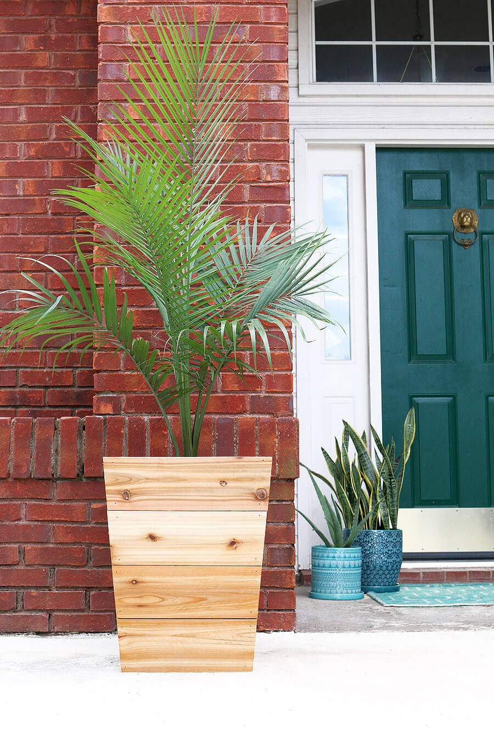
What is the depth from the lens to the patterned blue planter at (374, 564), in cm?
311.3
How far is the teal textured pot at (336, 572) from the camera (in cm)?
301.6
